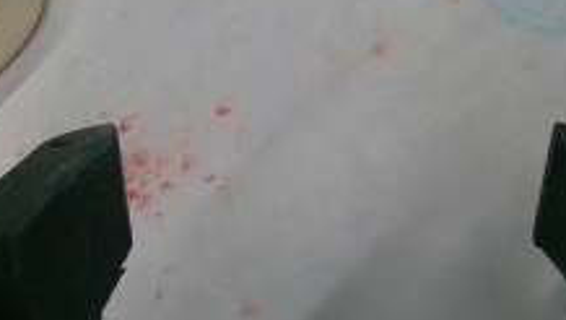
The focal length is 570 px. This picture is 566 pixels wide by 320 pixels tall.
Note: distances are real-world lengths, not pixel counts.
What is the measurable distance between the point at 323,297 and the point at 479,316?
3.3cm

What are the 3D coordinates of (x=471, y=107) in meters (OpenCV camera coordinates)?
(0.045, -0.012, 0.133)

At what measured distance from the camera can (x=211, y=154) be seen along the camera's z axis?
6.06 inches

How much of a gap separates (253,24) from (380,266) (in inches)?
3.42

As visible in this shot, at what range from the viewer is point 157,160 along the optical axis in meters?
0.160

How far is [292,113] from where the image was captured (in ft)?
0.496

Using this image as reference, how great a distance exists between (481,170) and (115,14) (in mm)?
137

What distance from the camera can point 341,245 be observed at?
5.02 inches

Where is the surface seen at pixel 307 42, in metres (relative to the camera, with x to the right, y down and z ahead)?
(0.007, -0.033, 0.161)

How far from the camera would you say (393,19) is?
15.4cm

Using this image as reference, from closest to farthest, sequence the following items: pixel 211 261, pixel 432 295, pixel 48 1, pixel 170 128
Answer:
1. pixel 432 295
2. pixel 211 261
3. pixel 170 128
4. pixel 48 1

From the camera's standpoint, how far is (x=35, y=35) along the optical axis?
211 millimetres

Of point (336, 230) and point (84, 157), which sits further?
point (336, 230)

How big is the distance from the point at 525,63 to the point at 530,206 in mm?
37

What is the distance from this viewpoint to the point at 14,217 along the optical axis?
74 millimetres

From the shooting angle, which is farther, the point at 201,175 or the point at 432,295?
the point at 201,175

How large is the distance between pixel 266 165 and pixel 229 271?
29 mm

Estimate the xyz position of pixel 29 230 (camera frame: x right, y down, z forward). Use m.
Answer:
(-0.033, 0.009, 0.073)

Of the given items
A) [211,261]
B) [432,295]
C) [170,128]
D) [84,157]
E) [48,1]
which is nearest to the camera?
[84,157]

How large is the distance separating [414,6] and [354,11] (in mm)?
17

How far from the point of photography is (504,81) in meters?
0.133

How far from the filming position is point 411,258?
12.0cm

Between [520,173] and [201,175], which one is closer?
[520,173]
